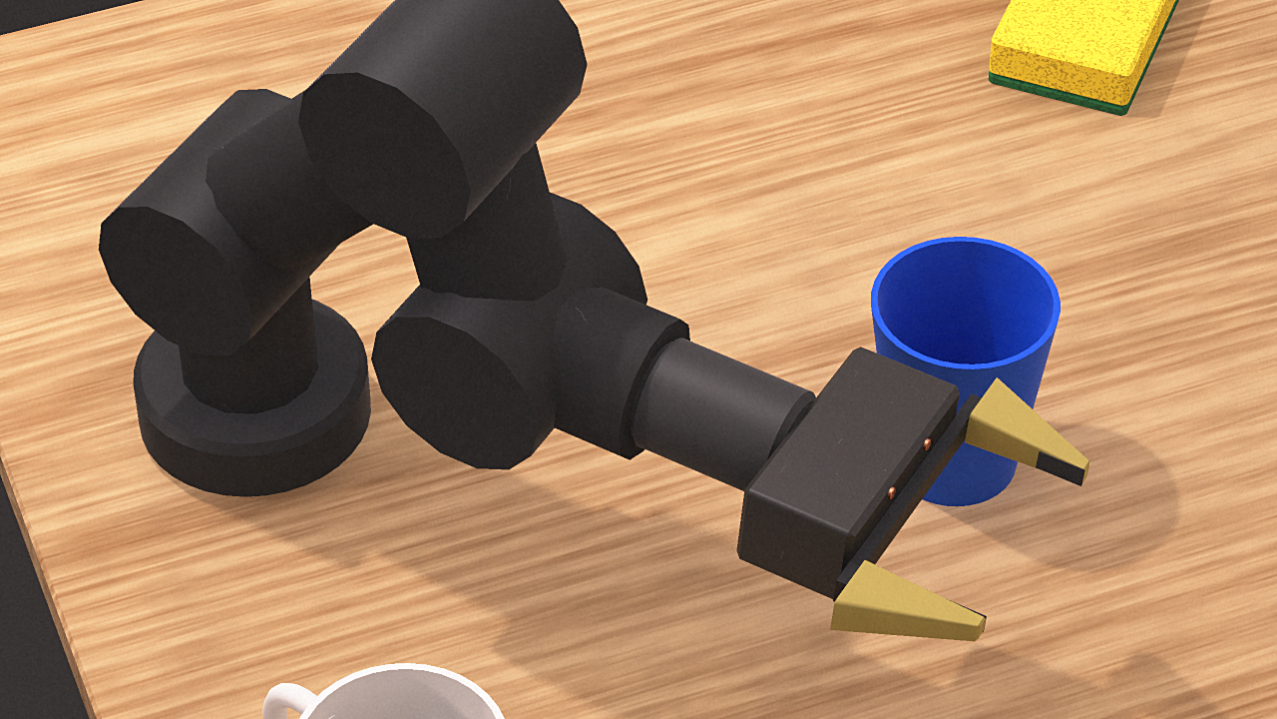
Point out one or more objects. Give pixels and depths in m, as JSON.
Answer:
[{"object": "cup", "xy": [968, 326], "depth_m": 1.698}]

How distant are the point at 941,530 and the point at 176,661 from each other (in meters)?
0.350

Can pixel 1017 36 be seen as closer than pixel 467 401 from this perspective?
No

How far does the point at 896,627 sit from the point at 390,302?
1.370 ft

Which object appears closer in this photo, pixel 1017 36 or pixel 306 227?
pixel 306 227

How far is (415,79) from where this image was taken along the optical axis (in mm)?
1459

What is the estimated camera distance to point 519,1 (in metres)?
1.498

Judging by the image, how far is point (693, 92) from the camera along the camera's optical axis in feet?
6.222

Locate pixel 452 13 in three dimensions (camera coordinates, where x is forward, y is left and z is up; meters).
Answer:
(1.486, 0.075, 0.139)

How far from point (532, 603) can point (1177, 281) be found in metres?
0.372

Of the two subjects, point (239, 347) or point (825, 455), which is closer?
point (825, 455)

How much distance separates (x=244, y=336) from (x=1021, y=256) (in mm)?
349

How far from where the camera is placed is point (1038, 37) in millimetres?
1880

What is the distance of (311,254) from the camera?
63.11 inches

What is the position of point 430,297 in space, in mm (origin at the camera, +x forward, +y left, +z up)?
(1537, 86, 26)

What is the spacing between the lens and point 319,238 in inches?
62.20

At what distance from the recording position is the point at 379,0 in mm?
1949

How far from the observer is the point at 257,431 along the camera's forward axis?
1.680 metres
